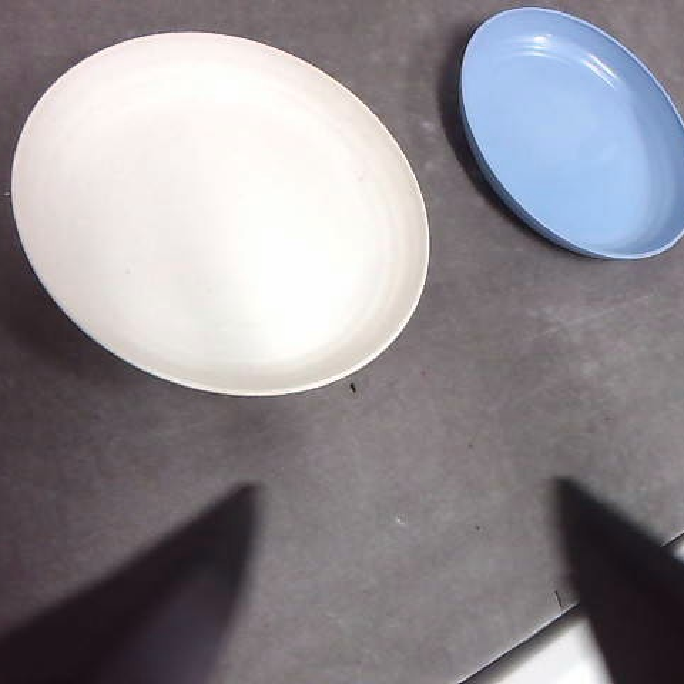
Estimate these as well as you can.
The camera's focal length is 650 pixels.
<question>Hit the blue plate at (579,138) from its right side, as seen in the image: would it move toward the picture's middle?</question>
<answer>Yes.</answer>
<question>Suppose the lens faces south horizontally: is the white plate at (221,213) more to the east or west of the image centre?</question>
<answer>East.</answer>
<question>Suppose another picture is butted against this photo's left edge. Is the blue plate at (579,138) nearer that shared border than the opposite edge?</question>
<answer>No.</answer>
